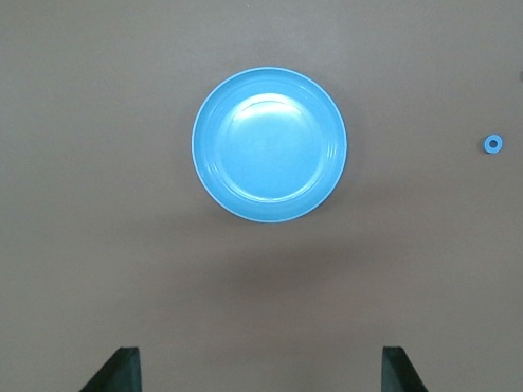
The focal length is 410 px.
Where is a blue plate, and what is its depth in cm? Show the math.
Location: (270, 144)
Endpoints: (192, 144), (346, 144)
Size in the image = 346 − 192 = 154 px
Physical size ≈ 19.7 cm
Depth = focal length × physical size / size in the image = 410 × 19.7 / 154 = 52.4 cm
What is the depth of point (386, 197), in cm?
56.5
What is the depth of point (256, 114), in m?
0.53
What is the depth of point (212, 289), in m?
0.58
